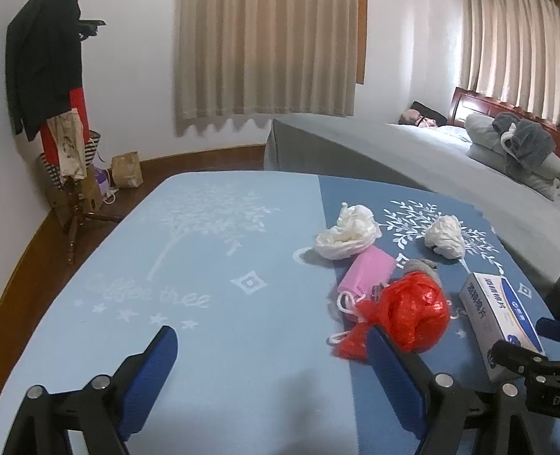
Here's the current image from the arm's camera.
<question>Say how far the spot at (x=307, y=376) is from the grey bed at (x=421, y=165).</question>
<answer>874 millimeters</answer>
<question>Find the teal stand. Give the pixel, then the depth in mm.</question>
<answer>This photo doesn't show any teal stand.</answer>
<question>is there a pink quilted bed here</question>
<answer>no</answer>
